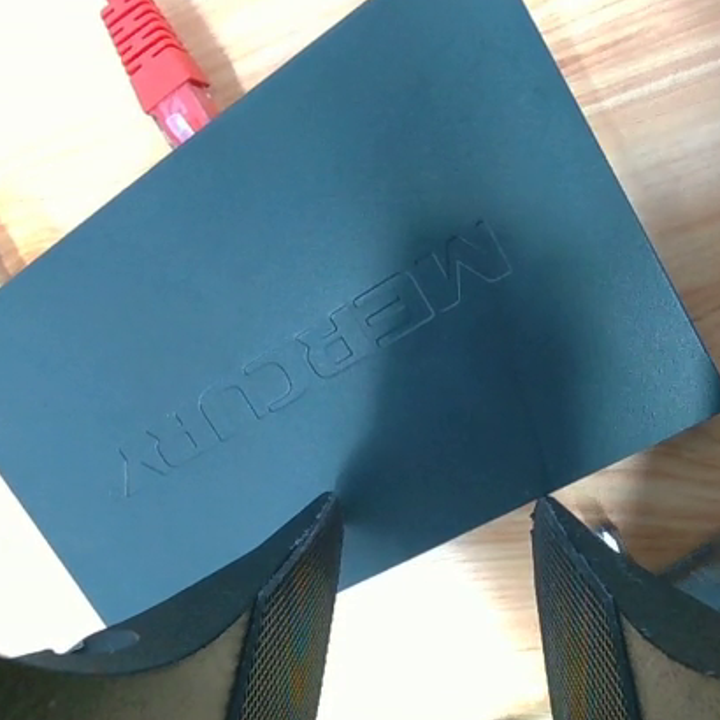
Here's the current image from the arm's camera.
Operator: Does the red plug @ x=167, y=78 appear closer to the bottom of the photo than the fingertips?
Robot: no
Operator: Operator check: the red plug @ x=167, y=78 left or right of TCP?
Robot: left
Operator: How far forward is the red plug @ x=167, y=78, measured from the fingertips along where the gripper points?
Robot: 64mm
